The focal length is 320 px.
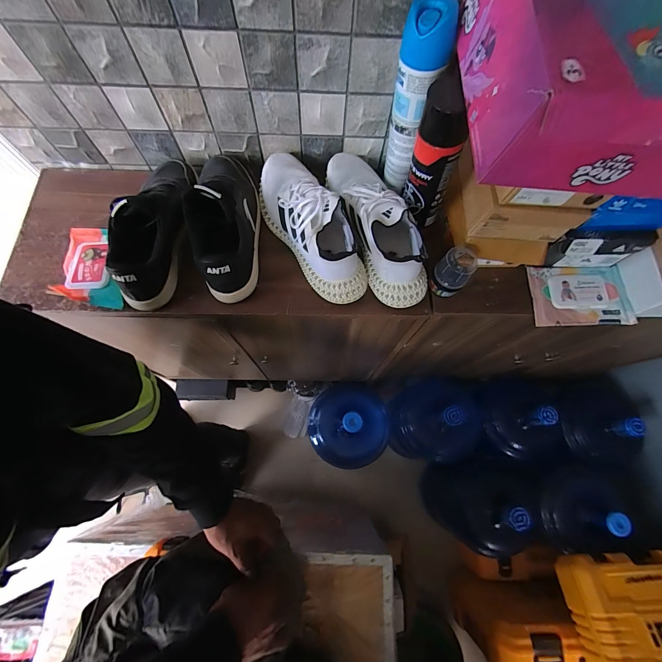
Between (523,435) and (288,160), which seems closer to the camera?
(288,160)

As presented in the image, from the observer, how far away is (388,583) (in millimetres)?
669

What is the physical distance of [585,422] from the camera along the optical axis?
40.29 inches

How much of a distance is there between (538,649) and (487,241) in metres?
1.012

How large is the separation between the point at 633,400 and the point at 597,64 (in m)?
1.130

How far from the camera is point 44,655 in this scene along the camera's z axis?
62.0cm

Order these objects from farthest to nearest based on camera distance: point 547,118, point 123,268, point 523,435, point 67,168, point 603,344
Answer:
point 523,435, point 603,344, point 67,168, point 123,268, point 547,118

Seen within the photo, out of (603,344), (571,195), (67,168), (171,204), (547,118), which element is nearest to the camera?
(547,118)

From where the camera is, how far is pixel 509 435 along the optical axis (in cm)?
101.2

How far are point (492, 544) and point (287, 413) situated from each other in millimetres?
804

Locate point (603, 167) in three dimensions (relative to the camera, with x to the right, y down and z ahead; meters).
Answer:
(0.269, -0.162, 0.315)

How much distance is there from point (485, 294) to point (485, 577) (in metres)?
1.009

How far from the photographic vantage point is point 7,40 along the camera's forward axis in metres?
0.440

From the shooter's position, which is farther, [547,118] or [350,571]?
[350,571]

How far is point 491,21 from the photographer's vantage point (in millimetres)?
321

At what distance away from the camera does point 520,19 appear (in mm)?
286

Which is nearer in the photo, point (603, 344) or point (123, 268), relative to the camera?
point (123, 268)

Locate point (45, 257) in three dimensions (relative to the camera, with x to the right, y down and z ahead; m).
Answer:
(-0.508, -0.132, 0.569)

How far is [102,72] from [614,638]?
1467 mm

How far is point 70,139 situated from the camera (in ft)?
1.905

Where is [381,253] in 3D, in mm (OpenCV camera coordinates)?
(77, -119, 487)

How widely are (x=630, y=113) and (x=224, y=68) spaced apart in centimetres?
49.7

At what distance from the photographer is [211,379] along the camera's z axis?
111.4cm
